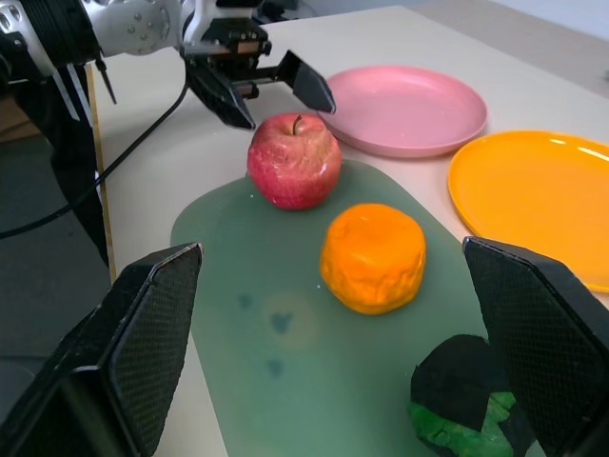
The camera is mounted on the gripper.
The z-distance from the camera to the orange fruit is 228 millimeters.
The orange fruit is roughly 65 millimeters across.
